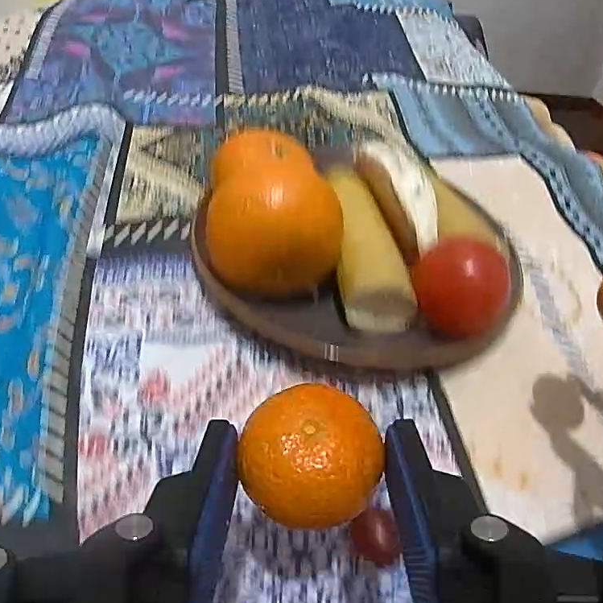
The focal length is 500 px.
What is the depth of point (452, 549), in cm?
7.2
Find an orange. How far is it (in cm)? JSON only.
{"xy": [311, 452], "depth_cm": 10.6}
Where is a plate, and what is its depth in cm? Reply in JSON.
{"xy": [302, 324], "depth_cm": 23.9}
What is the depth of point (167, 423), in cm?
20.8
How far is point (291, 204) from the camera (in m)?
0.217
